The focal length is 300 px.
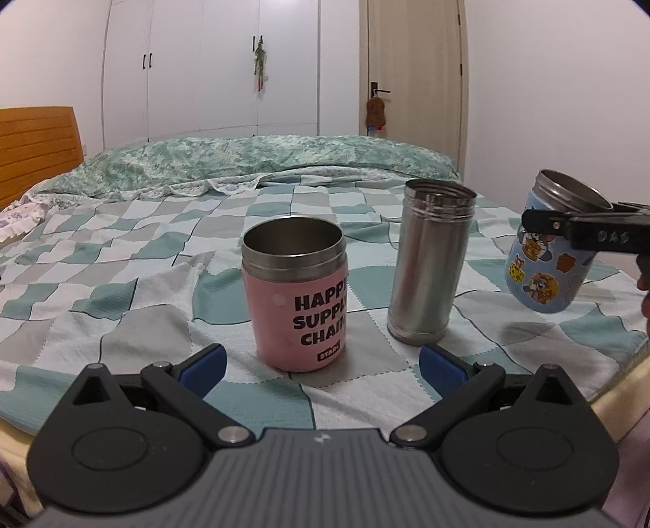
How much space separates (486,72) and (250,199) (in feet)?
7.271

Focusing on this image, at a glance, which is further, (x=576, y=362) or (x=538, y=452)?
(x=576, y=362)

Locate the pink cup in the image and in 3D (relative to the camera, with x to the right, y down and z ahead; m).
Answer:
[297, 301], at (-0.019, 0.021, 0.210)

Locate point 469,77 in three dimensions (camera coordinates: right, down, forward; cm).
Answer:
(122.2, -162.2, 197.0)

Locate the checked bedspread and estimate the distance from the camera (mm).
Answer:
(122, 284), 330 mm

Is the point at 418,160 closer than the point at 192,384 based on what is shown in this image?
No

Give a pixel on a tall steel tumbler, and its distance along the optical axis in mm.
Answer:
[431,264], 243 mm

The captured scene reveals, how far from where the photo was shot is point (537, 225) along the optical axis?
0.186m

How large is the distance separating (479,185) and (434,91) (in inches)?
33.67

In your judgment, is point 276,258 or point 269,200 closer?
point 276,258

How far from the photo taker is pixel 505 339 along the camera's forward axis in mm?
274

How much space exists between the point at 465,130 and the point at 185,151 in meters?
2.184

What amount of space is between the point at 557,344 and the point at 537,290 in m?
0.095

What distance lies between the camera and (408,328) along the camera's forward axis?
28.2cm

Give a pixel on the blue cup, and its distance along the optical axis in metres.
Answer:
(544,264), 0.206 metres

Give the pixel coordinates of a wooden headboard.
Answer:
(37, 150)

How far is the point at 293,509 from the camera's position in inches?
1.61

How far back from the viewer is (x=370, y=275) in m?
0.421

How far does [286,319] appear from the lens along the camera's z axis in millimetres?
218

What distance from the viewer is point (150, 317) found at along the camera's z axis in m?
0.287

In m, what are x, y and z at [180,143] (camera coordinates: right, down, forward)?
(-0.608, -0.539, 1.106)

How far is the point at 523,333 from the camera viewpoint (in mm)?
280
